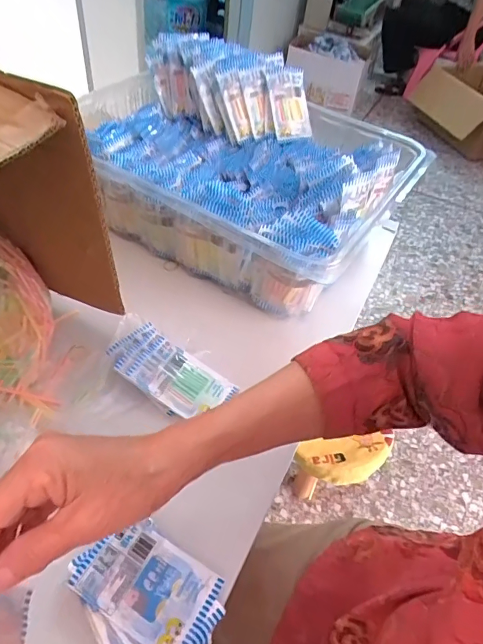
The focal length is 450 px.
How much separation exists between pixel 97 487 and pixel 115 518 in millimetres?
20

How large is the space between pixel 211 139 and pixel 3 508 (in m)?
0.610

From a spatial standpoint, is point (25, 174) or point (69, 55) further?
point (69, 55)

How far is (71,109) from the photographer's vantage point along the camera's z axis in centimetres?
33.3

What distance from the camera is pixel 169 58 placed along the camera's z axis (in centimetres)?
67.7

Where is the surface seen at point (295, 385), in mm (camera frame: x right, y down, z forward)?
(39, 46, 325)

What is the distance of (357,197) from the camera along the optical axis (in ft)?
1.804

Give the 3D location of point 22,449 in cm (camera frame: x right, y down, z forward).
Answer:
(-19.6, 11.4, 40.5)

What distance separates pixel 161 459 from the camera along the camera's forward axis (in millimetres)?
270

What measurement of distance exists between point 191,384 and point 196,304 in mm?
150

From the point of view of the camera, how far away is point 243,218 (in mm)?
526

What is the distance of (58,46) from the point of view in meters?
1.295

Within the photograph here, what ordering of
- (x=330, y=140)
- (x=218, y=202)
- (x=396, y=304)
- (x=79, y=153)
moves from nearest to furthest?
(x=79, y=153) → (x=218, y=202) → (x=330, y=140) → (x=396, y=304)

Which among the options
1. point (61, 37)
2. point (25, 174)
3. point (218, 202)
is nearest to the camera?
point (25, 174)

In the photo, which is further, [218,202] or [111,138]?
[111,138]

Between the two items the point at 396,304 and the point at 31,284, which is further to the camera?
the point at 396,304

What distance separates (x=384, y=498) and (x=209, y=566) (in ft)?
2.899

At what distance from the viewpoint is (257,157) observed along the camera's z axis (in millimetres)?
646

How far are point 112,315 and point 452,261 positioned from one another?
181.0cm

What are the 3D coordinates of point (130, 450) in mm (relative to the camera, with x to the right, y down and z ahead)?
(-65, 76, 267)

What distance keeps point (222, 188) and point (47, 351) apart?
10.64 inches

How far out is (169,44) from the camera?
2.239 ft

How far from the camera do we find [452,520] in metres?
1.096
